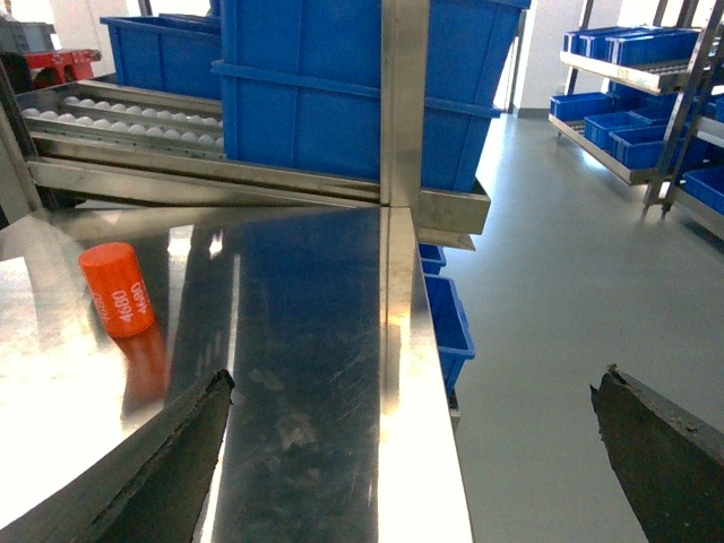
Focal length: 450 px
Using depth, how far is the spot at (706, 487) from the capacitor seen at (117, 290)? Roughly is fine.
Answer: 455 mm
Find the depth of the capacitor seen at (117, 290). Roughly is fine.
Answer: 421 mm
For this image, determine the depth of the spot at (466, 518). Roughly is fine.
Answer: 285 mm
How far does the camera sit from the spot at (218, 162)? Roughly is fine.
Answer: 768 mm
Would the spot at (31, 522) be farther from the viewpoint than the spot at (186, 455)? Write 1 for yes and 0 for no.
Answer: 0
